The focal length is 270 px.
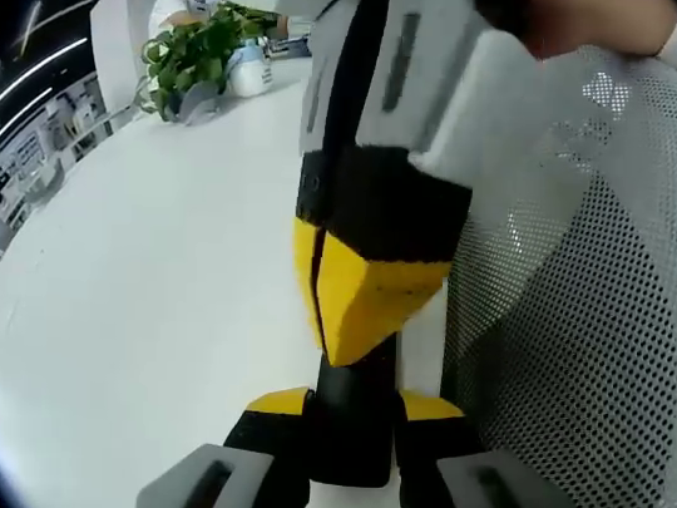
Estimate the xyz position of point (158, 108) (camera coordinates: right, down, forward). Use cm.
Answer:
(-43.8, -34.6, 45.3)

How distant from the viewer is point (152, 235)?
0.220m

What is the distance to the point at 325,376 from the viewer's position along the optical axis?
111 mm

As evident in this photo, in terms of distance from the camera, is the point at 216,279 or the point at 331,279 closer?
the point at 331,279

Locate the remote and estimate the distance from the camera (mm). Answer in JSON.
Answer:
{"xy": [352, 419], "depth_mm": 95}

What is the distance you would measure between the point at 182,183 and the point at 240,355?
9.64 inches

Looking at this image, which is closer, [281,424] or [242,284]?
[281,424]

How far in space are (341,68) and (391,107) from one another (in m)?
0.039

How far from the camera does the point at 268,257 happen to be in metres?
0.191

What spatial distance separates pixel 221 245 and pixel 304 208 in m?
0.144

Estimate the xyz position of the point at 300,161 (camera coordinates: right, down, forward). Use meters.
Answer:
(-0.044, -0.105, 0.286)

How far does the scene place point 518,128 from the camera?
0.110ft

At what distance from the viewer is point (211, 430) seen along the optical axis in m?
0.109

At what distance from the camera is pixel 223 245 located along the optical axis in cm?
20.3

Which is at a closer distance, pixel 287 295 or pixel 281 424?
pixel 281 424

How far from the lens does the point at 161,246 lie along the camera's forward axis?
0.682 ft

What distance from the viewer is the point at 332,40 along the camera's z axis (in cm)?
6.9

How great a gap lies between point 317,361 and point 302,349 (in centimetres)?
1.2
